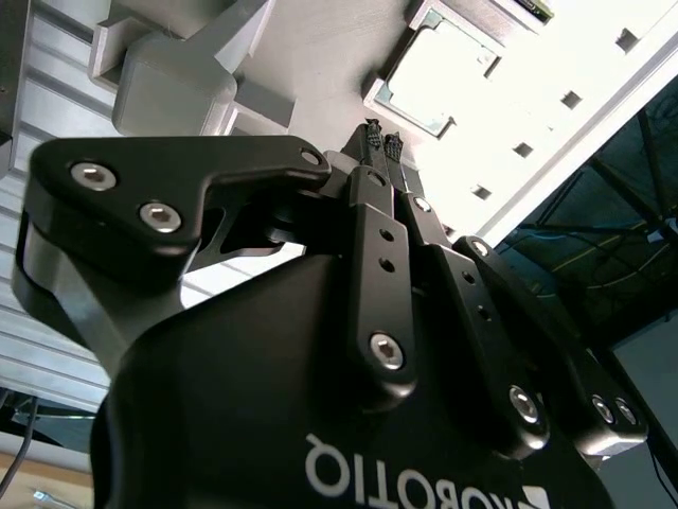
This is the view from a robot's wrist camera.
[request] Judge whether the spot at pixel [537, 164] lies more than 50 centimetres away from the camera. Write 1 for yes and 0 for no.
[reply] 0
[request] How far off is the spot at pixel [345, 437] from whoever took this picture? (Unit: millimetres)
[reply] 65 millimetres
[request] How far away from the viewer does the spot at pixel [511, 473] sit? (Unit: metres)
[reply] 0.075 metres
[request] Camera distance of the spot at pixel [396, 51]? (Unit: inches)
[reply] 9.6 inches
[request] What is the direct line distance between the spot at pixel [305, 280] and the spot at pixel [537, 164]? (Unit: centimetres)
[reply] 26.1 centimetres
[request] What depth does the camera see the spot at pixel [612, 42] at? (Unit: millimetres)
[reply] 244 millimetres
